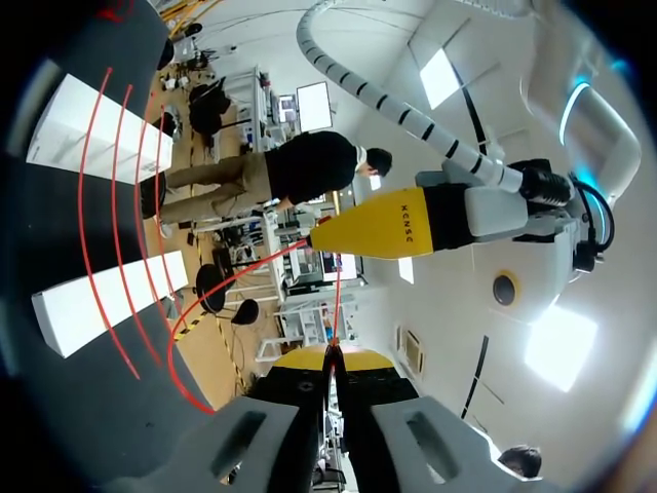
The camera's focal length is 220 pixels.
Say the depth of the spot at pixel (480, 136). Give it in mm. about 1410 millimetres
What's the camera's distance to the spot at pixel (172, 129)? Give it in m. about 1.233 metres
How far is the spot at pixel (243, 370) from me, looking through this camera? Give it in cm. about 214.9 centimetres
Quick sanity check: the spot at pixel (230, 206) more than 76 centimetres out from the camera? yes
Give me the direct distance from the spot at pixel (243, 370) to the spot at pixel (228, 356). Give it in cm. about 40.4 centimetres
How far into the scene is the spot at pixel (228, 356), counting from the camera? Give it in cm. about 189.2 centimetres
